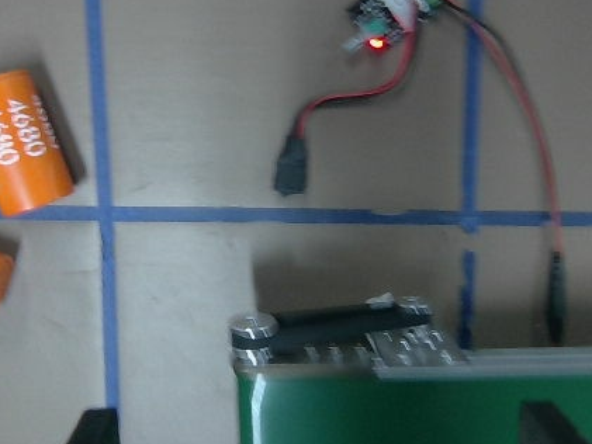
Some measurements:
**Question:** How much more depth does point (395, 194) have than point (262, 399)?
[A] 59 mm [B] 27 mm [C] 13 mm [D] 6 mm
**Answer:** A

**Question:** What depth would a depth sensor at the camera report for point (66, 128)?
[A] 156 mm [B] 255 mm [C] 686 mm [D] 419 mm
**Answer:** D

**Question:** Point (104, 47) is how far from the camera?
[A] 237 mm [B] 407 mm [C] 137 mm [D] 80 mm
**Answer:** B

**Question:** Checking: how far is point (138, 10) from my camera right now?
[A] 118 mm [B] 403 mm [C] 218 mm [D] 64 mm
**Answer:** B

**Question:** Distance of point (324, 44) from the lens?
[A] 197 mm [B] 95 mm [C] 45 mm [D] 412 mm
**Answer:** D

